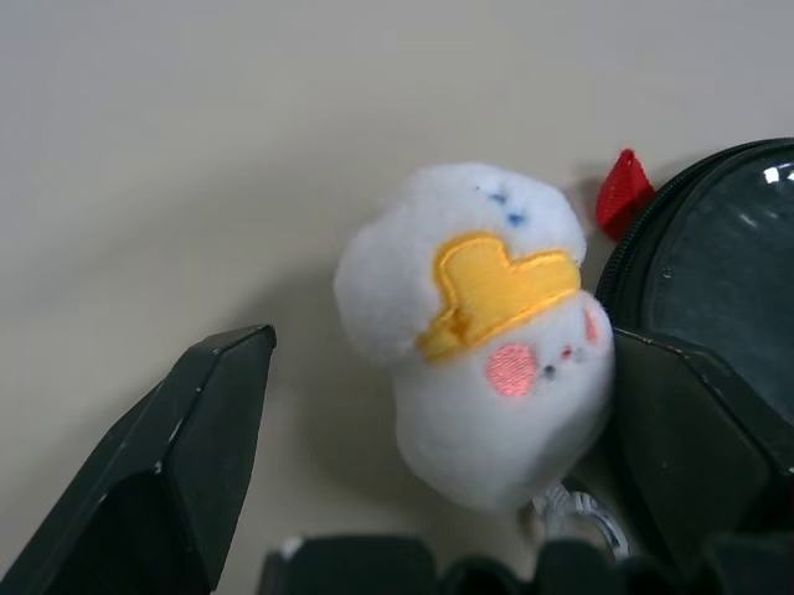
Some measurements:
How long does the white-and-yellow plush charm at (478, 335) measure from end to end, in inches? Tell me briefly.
Around 2.4 inches long.
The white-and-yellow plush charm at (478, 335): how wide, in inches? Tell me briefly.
Somewhere near 1.5 inches.
